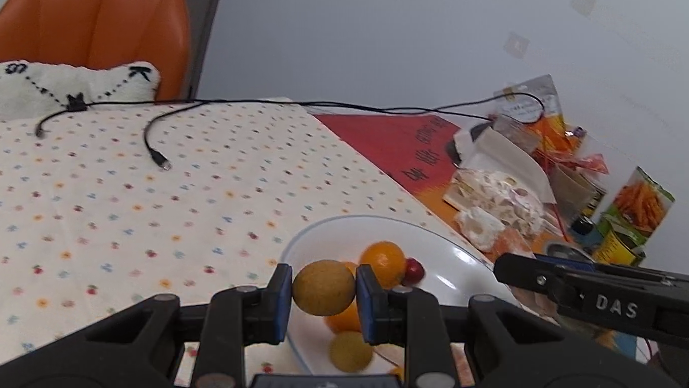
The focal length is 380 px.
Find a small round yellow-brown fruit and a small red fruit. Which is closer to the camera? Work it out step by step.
Small round yellow-brown fruit: at (325, 283), depth ~ 14.6 cm
Small red fruit: at (414, 272), depth ~ 29.4 cm
Depths: 14.6 < 29.4
Closer: small round yellow-brown fruit
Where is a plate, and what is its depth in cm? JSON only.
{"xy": [456, 274], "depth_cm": 31.2}
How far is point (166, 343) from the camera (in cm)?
7.8
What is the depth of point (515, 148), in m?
0.420
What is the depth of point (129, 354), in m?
0.063
